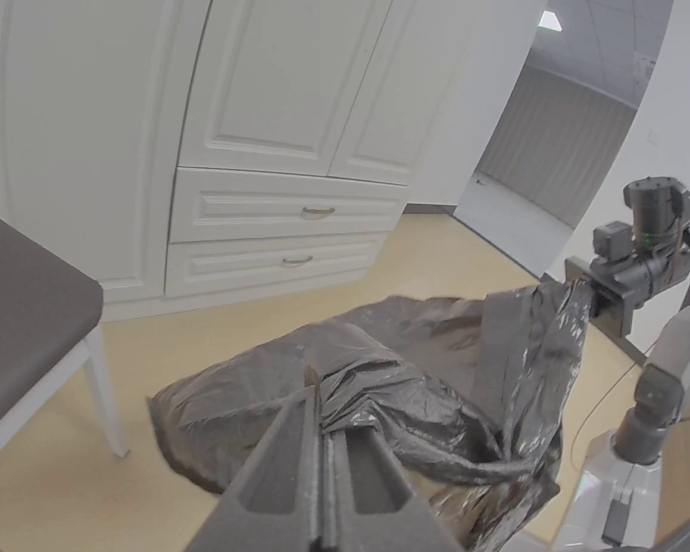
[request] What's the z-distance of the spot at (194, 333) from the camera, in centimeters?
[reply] Roughly 79cm
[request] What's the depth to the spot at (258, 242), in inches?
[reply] Roughly 32in
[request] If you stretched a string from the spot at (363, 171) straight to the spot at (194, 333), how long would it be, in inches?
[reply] Roughly 26in
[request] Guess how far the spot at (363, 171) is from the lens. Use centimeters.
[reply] Roughly 88cm
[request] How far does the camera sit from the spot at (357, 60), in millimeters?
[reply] Roughly 618mm
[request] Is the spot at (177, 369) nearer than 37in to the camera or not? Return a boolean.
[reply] True
